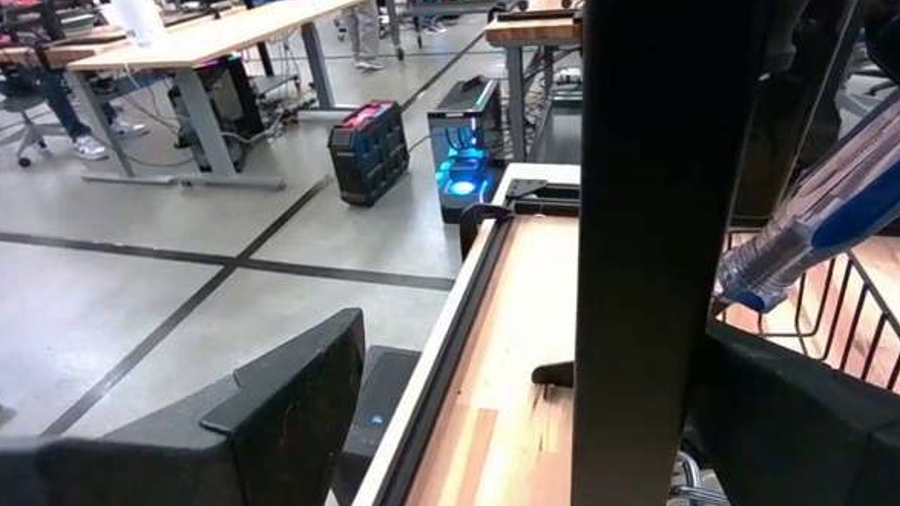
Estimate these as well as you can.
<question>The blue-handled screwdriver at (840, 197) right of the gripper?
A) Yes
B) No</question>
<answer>A) Yes</answer>
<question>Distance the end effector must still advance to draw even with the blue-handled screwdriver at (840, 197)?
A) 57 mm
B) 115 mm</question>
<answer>A) 57 mm</answer>
